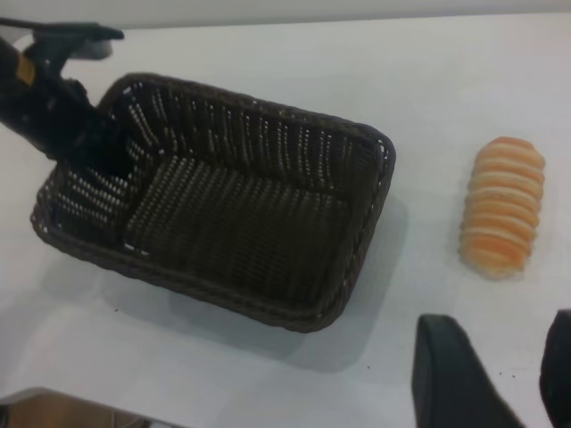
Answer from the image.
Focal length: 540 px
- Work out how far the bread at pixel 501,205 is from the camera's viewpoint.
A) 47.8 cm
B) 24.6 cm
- A)
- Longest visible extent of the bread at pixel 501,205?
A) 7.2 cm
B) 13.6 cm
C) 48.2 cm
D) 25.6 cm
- B)
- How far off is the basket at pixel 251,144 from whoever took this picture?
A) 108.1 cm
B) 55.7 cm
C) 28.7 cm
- B)
